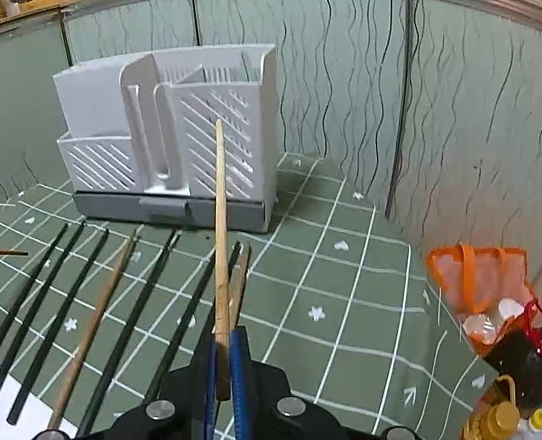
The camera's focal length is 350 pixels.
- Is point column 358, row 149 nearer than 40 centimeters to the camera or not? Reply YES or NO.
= NO
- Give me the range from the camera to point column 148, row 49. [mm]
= 765
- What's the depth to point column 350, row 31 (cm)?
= 60.0
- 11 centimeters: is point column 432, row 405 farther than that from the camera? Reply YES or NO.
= YES
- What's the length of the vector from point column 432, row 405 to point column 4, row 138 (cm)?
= 101.9
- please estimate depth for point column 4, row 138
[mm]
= 713
